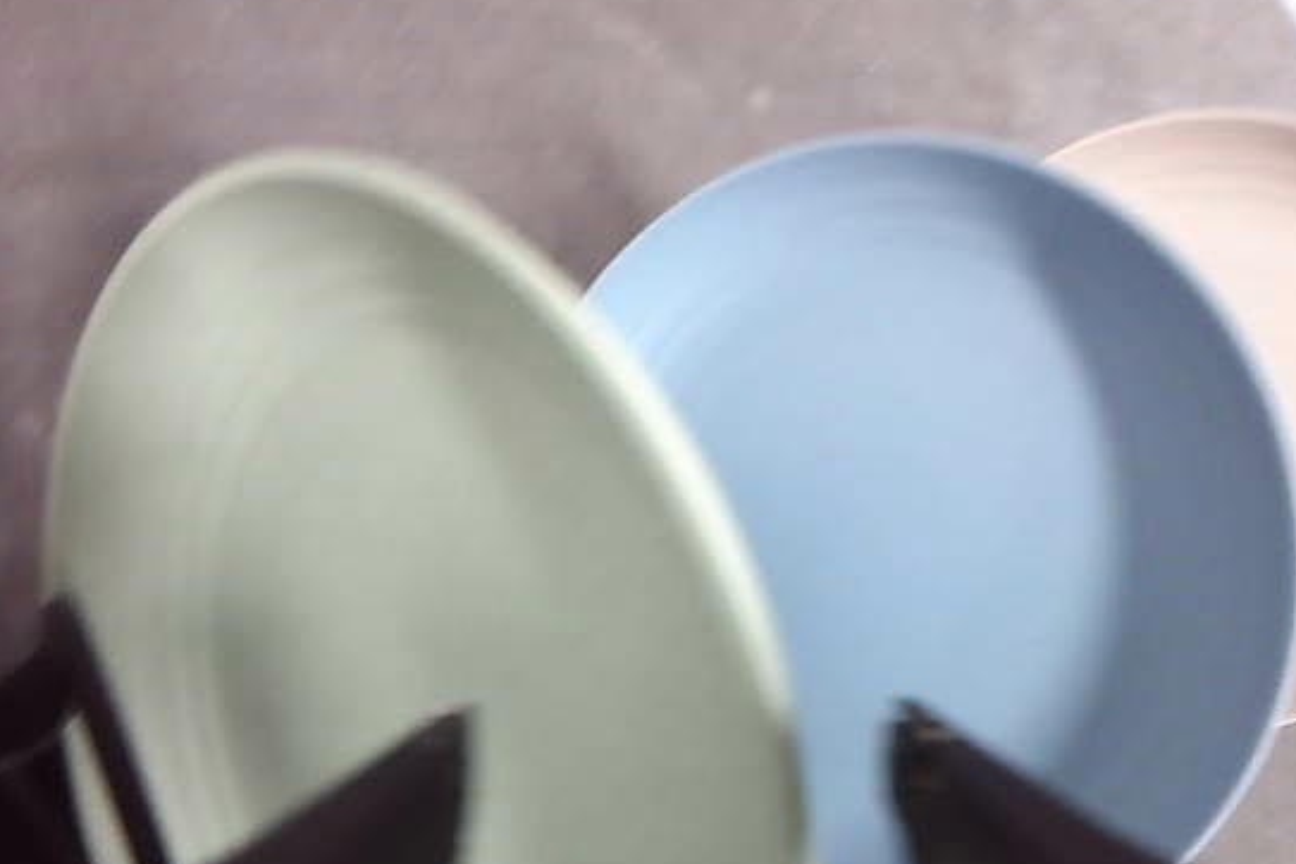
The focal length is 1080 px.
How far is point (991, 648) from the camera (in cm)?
26.3
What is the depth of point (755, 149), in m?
0.467
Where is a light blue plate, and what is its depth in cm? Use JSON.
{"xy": [979, 421], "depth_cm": 26.3}
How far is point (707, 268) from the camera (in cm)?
28.4
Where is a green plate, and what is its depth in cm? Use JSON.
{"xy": [368, 492], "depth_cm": 19.4}
